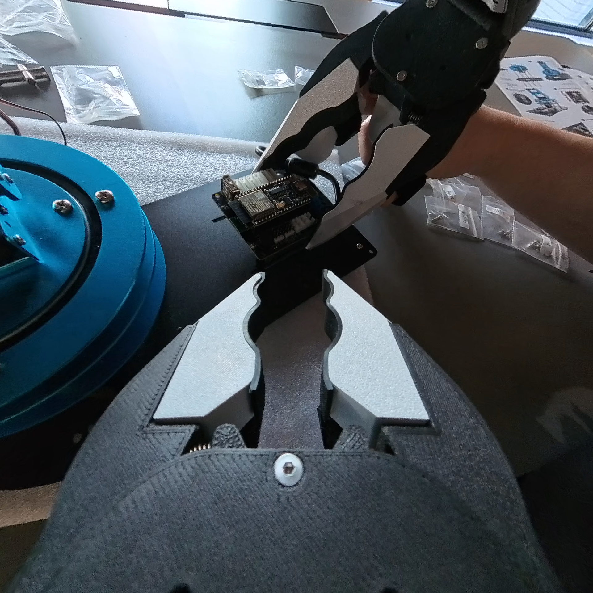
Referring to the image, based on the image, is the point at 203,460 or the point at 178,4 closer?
the point at 203,460

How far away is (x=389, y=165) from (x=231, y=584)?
0.19 m

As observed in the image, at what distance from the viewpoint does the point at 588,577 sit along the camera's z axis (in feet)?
0.45

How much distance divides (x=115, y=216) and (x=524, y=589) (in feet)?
0.48

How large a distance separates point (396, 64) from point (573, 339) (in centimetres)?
26.8

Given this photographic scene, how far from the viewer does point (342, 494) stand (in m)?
0.05

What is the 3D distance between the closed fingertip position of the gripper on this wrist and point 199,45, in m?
0.37

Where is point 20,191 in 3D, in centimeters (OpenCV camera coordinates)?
(-10.9, -4.1, 9.8)

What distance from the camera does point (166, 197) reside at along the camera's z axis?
19.5cm

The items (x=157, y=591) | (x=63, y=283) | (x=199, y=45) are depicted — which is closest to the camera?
(x=157, y=591)

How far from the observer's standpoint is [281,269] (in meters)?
0.19

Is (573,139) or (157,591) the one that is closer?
(157,591)

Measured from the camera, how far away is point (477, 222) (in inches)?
10.43

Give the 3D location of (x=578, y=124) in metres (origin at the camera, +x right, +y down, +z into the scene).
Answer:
(0.458, -0.280, 0.405)

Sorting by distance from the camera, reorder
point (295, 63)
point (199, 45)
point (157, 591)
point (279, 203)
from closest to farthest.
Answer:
point (157, 591) < point (279, 203) < point (199, 45) < point (295, 63)

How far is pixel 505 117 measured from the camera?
0.624 feet

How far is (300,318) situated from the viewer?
0.592 ft

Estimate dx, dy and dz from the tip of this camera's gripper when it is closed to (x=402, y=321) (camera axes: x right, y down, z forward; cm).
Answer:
(8.5, 3.5, 4.5)

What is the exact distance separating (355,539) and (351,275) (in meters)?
0.18

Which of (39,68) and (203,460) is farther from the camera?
(39,68)

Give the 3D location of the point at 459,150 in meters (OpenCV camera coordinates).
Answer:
(0.130, -0.116, 0.197)

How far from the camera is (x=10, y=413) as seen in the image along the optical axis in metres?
0.08

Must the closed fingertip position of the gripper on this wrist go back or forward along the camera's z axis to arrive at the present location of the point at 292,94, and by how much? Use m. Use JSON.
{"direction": "forward", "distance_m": 0.156}

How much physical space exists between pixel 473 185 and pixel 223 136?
0.29 meters

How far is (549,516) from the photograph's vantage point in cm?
15.5

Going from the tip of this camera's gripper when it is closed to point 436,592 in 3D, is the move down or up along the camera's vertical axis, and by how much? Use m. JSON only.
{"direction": "down", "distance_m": 0.058}

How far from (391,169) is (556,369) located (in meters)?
0.21
